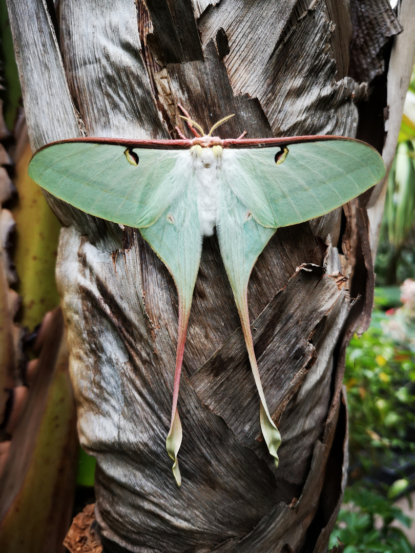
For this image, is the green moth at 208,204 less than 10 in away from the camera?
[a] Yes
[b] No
[a] Yes
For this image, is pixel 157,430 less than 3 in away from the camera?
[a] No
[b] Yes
[a] No
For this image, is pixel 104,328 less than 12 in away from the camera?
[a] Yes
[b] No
[a] Yes
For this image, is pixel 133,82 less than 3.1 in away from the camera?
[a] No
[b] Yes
[a] No
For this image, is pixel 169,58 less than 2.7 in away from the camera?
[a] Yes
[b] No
[b] No
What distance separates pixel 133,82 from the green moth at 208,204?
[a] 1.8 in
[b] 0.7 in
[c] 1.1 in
[a] 1.8 in
